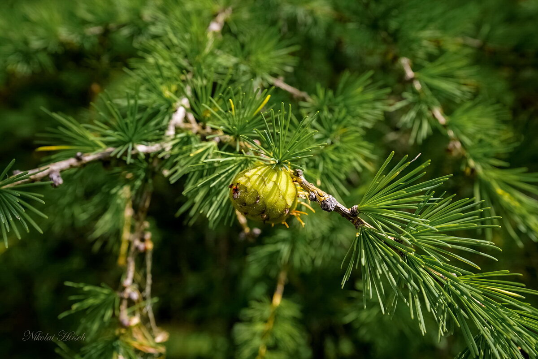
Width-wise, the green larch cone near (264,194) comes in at 2.2 cm.
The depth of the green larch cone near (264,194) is 11.7 cm.
